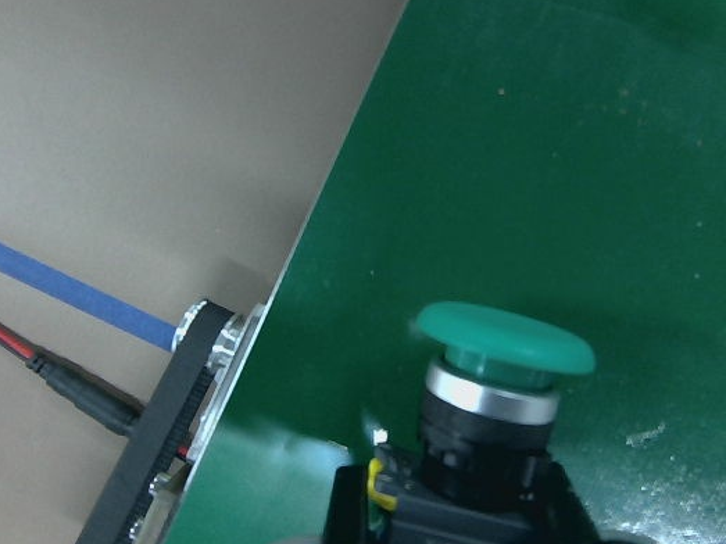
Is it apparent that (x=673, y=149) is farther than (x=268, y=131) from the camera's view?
No

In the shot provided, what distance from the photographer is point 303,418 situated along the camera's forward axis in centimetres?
17.3

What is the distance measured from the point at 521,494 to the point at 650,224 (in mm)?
76

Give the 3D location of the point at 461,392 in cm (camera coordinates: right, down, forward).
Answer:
(2.1, 2.5, 13.3)

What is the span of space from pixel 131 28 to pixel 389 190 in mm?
138

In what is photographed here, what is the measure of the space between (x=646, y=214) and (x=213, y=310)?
132 millimetres

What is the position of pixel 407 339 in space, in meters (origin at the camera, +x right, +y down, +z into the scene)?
(0.012, 0.018, 0.168)

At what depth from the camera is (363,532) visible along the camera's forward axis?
120mm

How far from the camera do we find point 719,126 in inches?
6.14

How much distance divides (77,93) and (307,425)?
15.9cm

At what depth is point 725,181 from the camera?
0.157m

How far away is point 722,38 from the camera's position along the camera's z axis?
0.507ft

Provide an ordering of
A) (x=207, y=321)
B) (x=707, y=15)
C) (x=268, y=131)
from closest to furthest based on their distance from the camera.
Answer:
(x=707, y=15), (x=207, y=321), (x=268, y=131)

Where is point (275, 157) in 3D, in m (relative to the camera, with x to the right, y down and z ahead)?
(-0.032, -0.042, 0.241)

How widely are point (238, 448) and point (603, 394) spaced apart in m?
0.098

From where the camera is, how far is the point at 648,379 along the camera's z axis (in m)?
0.163

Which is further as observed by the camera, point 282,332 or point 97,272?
point 97,272

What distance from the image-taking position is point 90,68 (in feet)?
0.802

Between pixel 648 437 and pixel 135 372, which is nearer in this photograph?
pixel 648 437

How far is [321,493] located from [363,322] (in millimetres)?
48

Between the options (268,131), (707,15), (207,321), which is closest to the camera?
(707,15)

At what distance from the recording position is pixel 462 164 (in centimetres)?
16.3

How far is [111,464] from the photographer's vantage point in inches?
10.06
